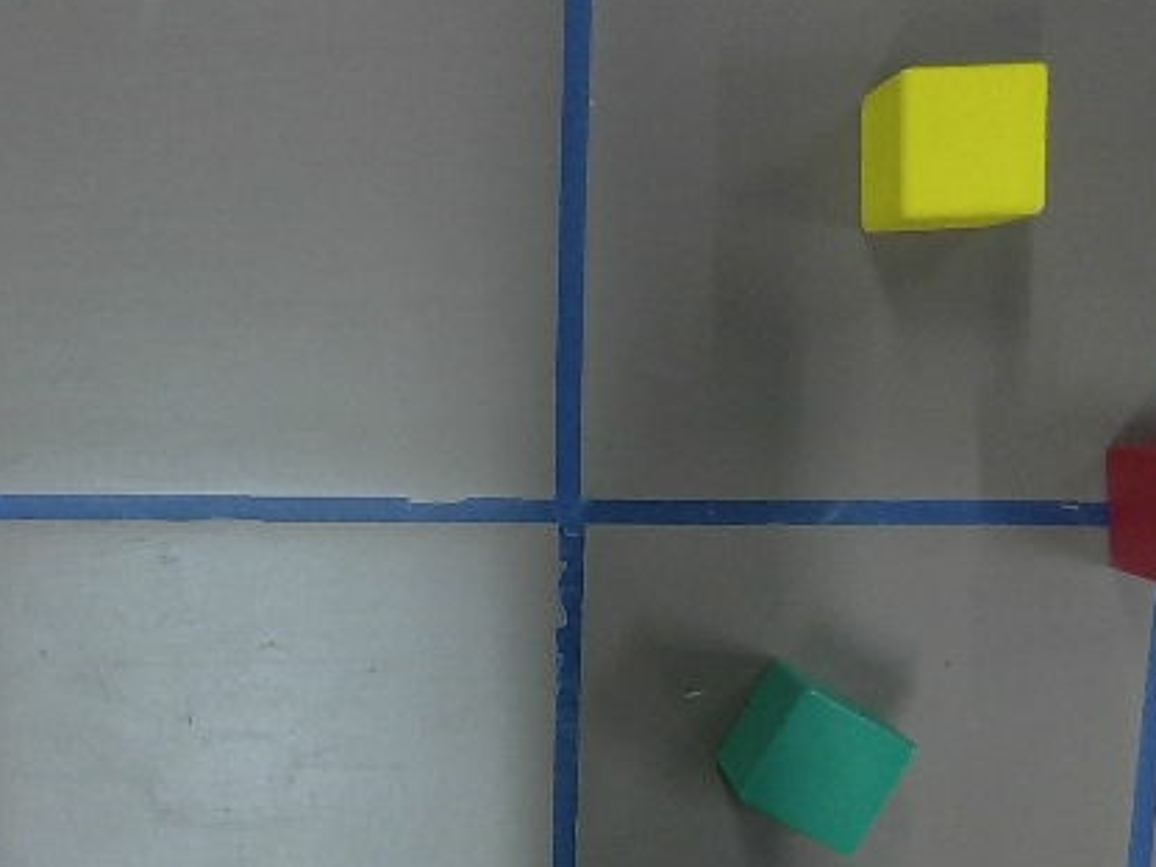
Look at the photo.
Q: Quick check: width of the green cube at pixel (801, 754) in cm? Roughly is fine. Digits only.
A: 6
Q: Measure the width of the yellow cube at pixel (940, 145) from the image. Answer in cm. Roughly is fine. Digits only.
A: 6
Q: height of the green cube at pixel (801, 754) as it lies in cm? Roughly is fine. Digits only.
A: 5
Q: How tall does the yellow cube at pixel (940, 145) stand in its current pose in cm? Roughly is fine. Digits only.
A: 5
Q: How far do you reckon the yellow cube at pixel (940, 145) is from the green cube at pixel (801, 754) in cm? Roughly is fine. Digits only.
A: 22
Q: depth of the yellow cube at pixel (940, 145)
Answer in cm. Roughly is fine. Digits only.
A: 43
